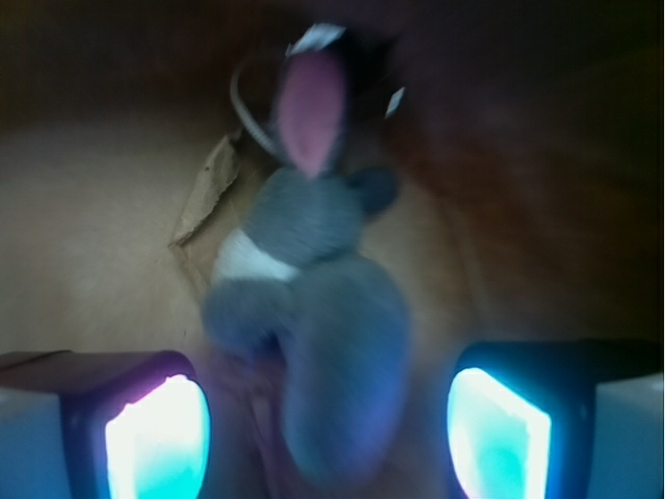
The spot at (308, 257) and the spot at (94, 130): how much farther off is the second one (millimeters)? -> 21mm
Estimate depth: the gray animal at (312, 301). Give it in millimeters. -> 65mm
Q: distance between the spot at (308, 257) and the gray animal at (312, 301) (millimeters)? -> 9mm
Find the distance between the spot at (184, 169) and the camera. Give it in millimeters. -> 96mm
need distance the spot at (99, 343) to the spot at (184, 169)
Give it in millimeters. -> 52mm
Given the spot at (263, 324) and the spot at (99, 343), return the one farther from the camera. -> The spot at (99, 343)
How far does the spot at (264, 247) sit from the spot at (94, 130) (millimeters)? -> 62mm
